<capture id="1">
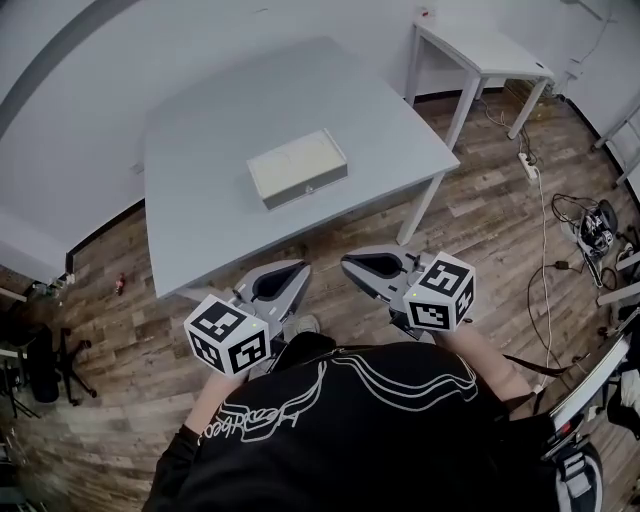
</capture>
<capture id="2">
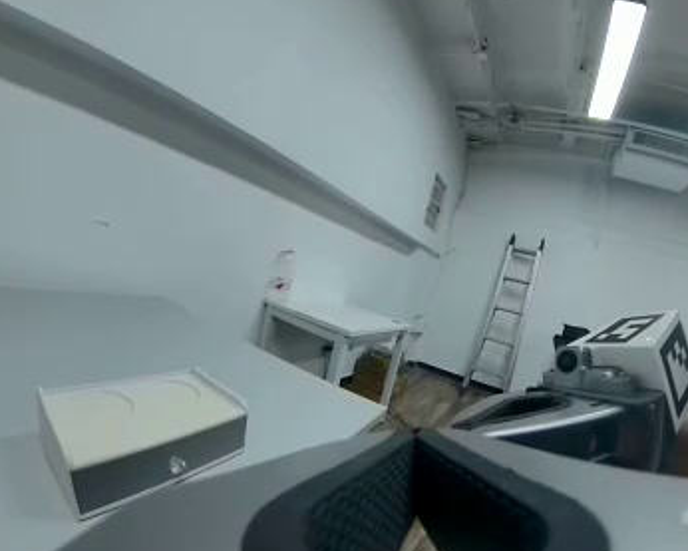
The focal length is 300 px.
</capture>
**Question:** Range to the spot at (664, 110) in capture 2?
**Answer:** 1.66 m.

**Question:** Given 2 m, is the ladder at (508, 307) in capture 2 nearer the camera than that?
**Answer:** No.

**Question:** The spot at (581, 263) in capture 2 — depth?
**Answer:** 2.64 m.

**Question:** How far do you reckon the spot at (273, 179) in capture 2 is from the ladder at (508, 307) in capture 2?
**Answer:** 2.78 m.

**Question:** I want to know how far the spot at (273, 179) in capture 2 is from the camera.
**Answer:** 1.56 m.

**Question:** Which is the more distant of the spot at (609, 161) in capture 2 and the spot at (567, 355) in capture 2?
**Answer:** The spot at (609, 161) in capture 2.

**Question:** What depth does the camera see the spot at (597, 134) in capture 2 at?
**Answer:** 2.20 m.

